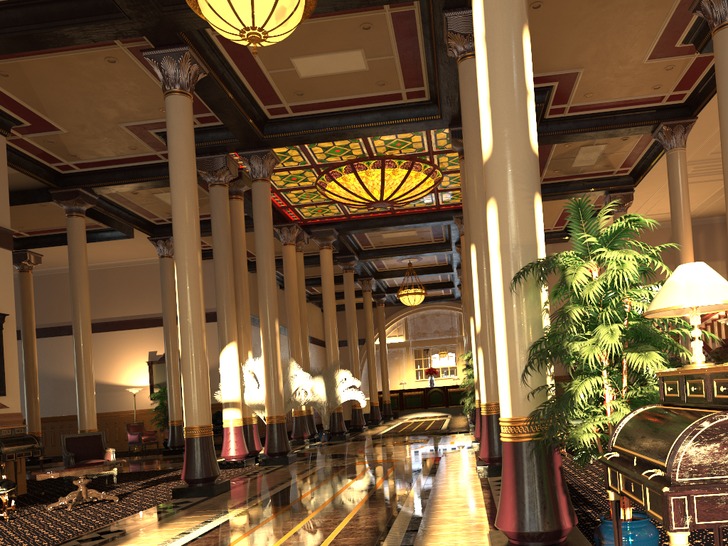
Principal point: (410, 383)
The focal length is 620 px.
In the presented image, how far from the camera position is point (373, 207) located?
14.5 meters

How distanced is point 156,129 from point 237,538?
28.9 ft

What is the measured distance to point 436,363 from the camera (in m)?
33.2

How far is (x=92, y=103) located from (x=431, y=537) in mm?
9413

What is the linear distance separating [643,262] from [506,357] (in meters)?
0.95

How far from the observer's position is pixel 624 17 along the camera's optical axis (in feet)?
28.7

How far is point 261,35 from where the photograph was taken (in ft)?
18.3

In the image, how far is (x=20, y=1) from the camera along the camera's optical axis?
291 inches

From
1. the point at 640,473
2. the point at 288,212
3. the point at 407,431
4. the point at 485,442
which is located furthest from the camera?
the point at 407,431

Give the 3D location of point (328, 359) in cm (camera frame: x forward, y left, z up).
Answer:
(1717, 234, 66)

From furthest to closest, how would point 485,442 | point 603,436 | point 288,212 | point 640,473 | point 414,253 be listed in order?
1. point 414,253
2. point 288,212
3. point 485,442
4. point 603,436
5. point 640,473

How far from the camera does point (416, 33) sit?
8.74 meters

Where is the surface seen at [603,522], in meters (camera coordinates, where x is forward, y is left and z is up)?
(3.43, -1.07, -0.77)

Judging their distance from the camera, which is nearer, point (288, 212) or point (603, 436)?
point (603, 436)

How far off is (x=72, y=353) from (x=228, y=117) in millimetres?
13813

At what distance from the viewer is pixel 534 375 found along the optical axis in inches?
147

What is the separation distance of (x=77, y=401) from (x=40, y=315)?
33.5 ft

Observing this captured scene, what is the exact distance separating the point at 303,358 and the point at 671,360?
977cm

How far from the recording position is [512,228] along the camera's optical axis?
3.76 metres

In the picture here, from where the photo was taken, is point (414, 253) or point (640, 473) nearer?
point (640, 473)

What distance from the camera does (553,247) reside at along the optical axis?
2178 centimetres

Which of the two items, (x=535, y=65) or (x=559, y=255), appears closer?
(x=559, y=255)

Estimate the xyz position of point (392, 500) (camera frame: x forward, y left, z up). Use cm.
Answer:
(660, 19, -125)
